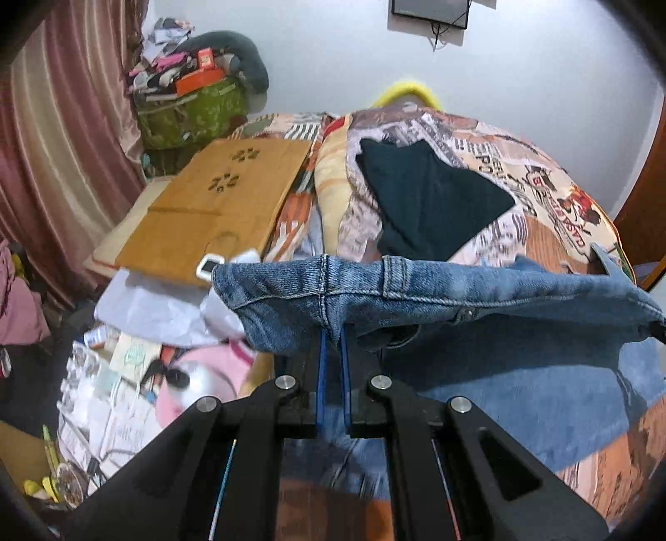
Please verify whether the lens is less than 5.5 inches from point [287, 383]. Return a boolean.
True

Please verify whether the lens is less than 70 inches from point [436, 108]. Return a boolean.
True

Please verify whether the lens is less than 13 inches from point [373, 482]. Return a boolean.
True

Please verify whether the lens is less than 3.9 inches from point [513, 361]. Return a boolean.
False

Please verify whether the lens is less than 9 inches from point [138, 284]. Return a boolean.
False

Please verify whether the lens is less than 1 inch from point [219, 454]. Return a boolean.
False

